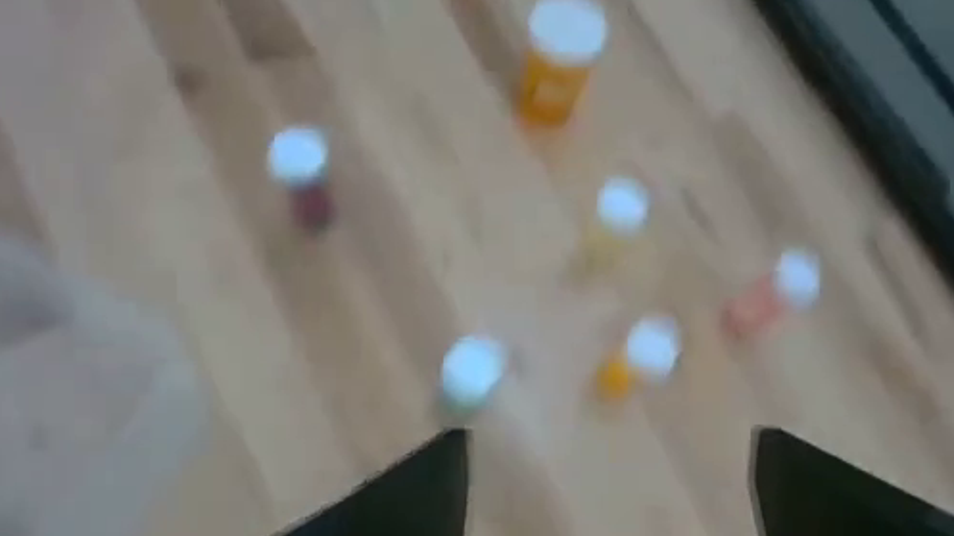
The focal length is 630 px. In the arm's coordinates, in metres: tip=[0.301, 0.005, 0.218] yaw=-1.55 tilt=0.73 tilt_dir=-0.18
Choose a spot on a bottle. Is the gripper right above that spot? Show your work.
Bottle: at (786, 292)
Spot straight below the gripper: (480, 529)
Offset right in the image ~ 0.154 m
Offset up in the image ~ 0.121 m
Image right, in the arm's axes = (cos(yaw), sin(yaw)) = (cos(-1.55), sin(-1.55)) = (0.021, -1.000)
Image up, in the arm's axes = (-sin(yaw), cos(yaw)) = (1.000, 0.021)
Move = offset right * image right + offset up * image up = 0.154 * (0.021, -1.000) + 0.121 * (1.000, 0.021) = (0.124, -0.151) m
New position = tip + move = (0.301, 0.005) + (0.124, -0.151) = (0.425, -0.146) m
Length of the move = sqrt(0.124**2 + (-0.151)**2) = 0.195 m
Lined up (within 0.02 m)? 0.195 >= 0.02, so no
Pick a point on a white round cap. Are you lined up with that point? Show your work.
White round cap: at (567, 24)
Spot straight below the gripper: (480, 529)
Offset right in the image ~ 0.032 m
Offset up in the image ~ 0.270 m
Image right, in the arm's axes = (cos(yaw), sin(yaw)) = (cos(-1.55), sin(-1.55)) = (0.021, -1.000)
Image up, in the arm's axes = (-sin(yaw), cos(yaw)) = (1.000, 0.021)
Move = offset right * image right + offset up * image up = 0.032 * (0.021, -1.000) + 0.270 * (1.000, 0.021) = (0.271, -0.026) m
New position = tip + move = (0.301, 0.005) + (0.271, -0.026) = (0.572, -0.021) m
Length of the move = sqrt(0.271**2 + (-0.026)**2) = 0.272 m
Lined up (within 0.02 m)? 0.272 >= 0.02, so no
